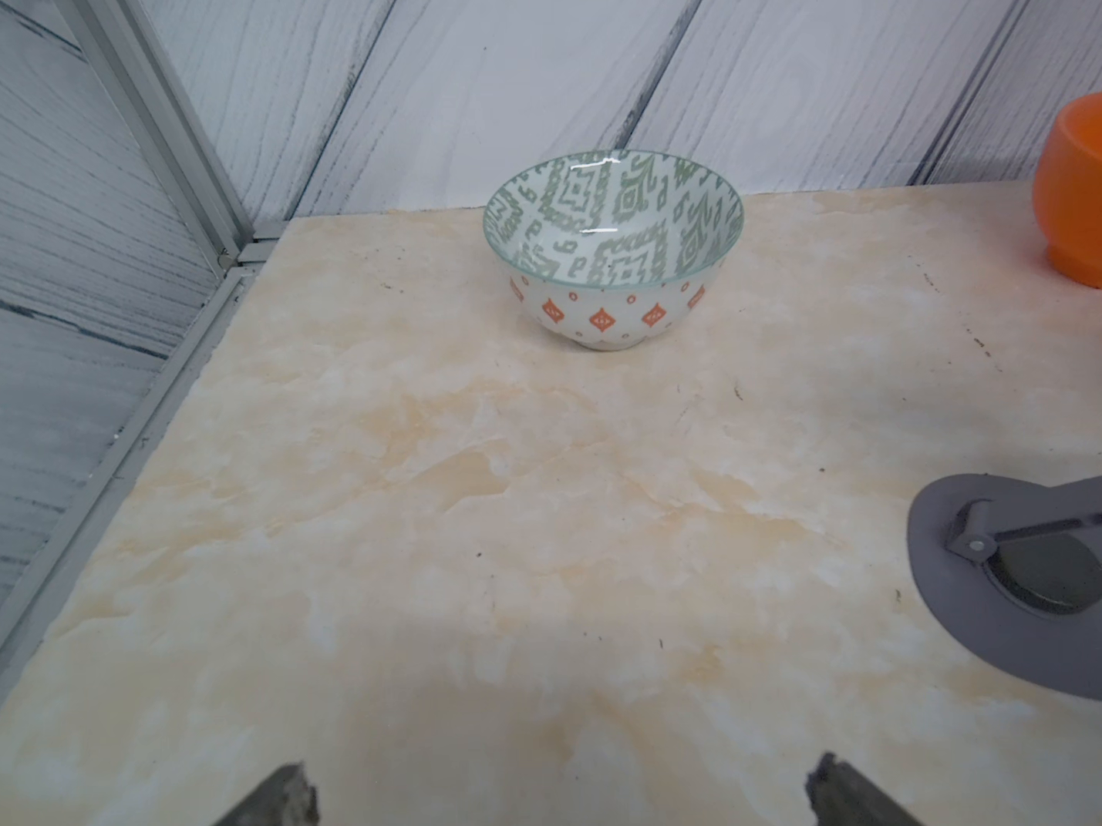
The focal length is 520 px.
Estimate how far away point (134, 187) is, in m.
0.325
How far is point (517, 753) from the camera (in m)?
0.164
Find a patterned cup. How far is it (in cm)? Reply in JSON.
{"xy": [609, 230], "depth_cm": 30.1}
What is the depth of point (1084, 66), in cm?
30.9
